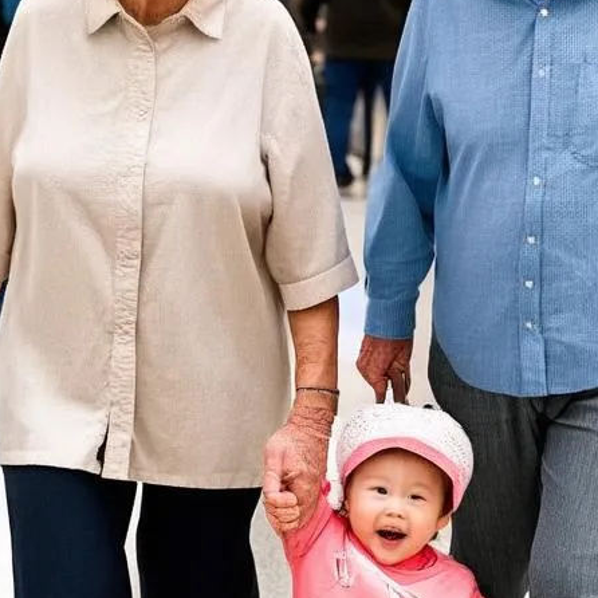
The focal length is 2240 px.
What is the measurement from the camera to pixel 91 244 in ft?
10.1

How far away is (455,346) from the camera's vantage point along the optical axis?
3.44 metres

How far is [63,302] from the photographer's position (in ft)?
10.2

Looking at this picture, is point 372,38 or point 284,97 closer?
point 284,97

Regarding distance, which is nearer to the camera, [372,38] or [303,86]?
[303,86]

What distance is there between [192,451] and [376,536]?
0.92 ft

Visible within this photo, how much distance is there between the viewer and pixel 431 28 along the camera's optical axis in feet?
11.2

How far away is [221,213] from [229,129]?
0.12 m

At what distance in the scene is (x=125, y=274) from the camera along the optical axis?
309 centimetres

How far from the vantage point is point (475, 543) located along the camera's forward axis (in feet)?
11.5

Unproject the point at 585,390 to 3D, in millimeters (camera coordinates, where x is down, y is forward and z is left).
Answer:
(137, 3328, -425)

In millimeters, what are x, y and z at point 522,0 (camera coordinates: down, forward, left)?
(-443, 3341, -331)

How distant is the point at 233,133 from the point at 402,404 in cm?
49

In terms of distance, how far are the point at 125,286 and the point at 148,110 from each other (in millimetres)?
244

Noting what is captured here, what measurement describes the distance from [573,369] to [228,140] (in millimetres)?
639

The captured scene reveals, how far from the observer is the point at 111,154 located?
10.1 feet

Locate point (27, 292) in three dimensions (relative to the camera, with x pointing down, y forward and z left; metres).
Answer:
(-0.01, 3.14, 0.38)

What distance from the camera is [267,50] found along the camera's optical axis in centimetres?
313

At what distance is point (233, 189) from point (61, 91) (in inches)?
11.2

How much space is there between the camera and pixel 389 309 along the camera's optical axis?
139 inches

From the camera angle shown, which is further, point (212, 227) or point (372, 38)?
point (372, 38)
